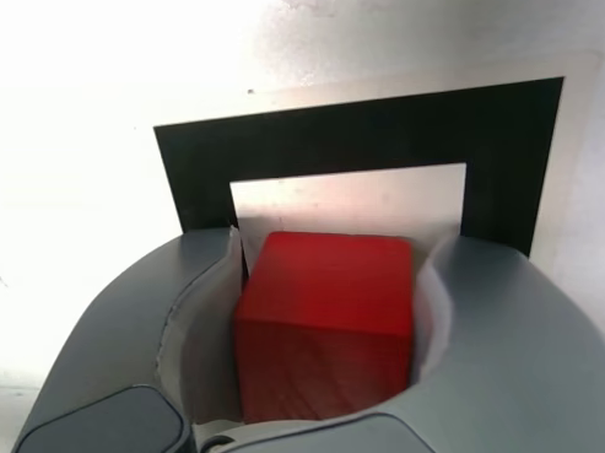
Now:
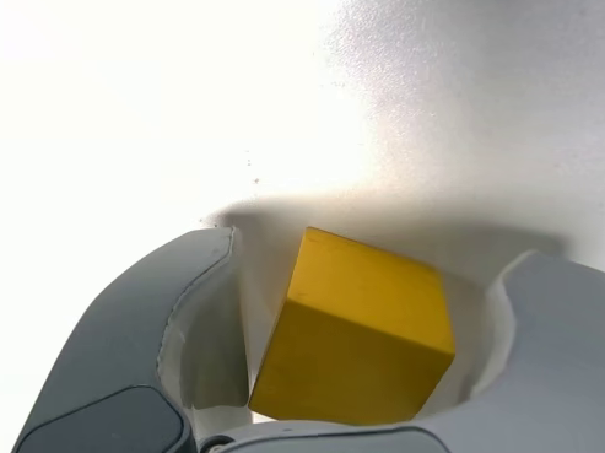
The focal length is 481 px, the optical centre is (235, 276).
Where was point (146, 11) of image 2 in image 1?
out of view
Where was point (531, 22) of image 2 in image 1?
out of view
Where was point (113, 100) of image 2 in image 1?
out of view
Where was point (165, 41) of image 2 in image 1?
out of view
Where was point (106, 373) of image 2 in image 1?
on the gripper
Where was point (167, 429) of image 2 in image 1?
on the gripper
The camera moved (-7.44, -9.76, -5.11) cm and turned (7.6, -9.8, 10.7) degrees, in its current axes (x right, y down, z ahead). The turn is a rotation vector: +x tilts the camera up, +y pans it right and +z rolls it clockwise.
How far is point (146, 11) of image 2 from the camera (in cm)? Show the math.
Same point in image 1: out of view, so can't triangulate
Depth ≈ 12.0 cm
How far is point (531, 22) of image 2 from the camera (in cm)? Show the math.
Same point in image 1: out of view, so can't triangulate
Depth ≈ 10.2 cm
